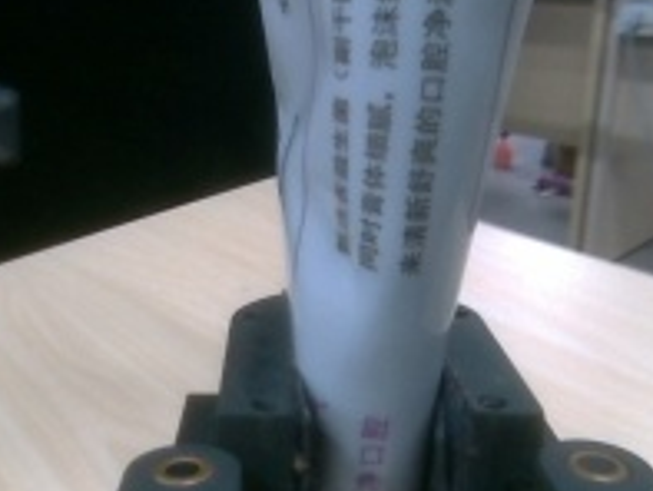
How far into the scene is point column 624, row 389, counting from the camera? A rough figure will do. Answer: 0.38 m
How distant is point column 74, row 277 from the white toothpaste tube at column 396, row 157? A rough figure will do. Answer: 0.52 m
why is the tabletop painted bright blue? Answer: it isn't blue, it's light wood
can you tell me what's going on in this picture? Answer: a dark gripper is holding a white tube with chinese writing on it, with a light wood table behind it.
Which is further off, point column 87, row 184 or the white toothpaste tube at column 396, row 157? Answer: Point column 87, row 184
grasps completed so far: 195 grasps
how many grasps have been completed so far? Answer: 195 grasps
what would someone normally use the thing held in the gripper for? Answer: brushing teeth
Depth check: which is nearer the camera, point column 174, row 373 or point column 210, row 270? Answer: Point column 174, row 373
